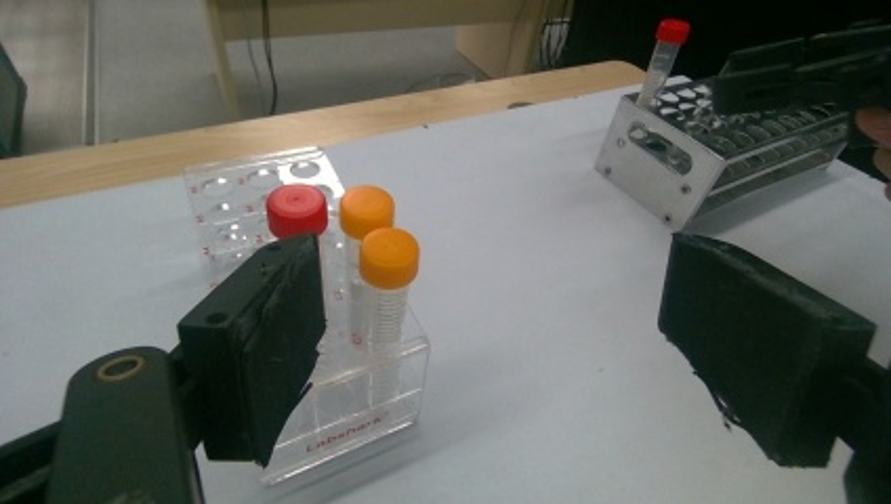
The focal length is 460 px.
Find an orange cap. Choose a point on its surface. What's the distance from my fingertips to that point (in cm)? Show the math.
Where the fingertips would meet: pixel (485, 259), depth ≈ 11.2 cm
Orange cap: pixel (391, 250), depth ≈ 15.6 cm
Forward = object depth − fingertip depth = 15.6 − 11.2 = 4.4 cm
Right of the fingertips ≈ -2.8 cm
Down from the fingertips ≈ -0.2 cm
Distance = √(forward² + right² + down²) = √(4.4² + (-2.8)² + (-0.2)²) = 5.2 cm
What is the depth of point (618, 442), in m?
0.243
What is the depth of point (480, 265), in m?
0.324
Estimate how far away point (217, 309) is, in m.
0.066
